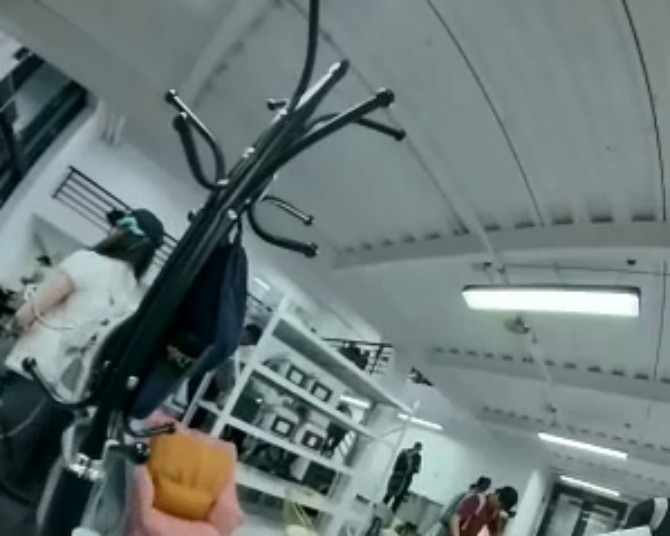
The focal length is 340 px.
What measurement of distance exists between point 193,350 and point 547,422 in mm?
4802

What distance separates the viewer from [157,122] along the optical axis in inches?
105.05

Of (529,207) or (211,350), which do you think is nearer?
(211,350)

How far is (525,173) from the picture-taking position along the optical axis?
1874 millimetres

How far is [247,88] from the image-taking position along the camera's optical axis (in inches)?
89.46

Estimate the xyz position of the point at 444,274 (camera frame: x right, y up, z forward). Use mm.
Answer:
(933, -31, 2891)

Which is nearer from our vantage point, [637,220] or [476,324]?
[637,220]

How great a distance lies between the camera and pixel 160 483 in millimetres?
1440

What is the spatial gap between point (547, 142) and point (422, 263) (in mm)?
1330

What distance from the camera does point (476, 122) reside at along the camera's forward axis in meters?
1.793

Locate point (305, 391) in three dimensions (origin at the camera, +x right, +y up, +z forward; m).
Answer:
(-0.238, -0.968, 2.572)

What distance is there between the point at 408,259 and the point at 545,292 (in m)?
1.106

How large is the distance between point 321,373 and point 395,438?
1.294m

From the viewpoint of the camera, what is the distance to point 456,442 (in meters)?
3.840

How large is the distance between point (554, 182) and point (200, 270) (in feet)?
6.645

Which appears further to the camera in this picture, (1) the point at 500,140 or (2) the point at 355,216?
(2) the point at 355,216

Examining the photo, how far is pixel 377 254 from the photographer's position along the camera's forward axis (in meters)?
3.080

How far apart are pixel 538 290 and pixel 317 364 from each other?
1.915 metres

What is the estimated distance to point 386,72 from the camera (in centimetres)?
180.9

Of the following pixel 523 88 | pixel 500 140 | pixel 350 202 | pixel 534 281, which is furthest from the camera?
pixel 350 202

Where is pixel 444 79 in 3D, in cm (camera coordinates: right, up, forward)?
(53.1, 97.0, 169.3)

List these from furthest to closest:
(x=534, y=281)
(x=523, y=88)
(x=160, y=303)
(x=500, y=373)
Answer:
(x=500, y=373) > (x=534, y=281) > (x=523, y=88) > (x=160, y=303)

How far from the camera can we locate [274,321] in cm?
247.7
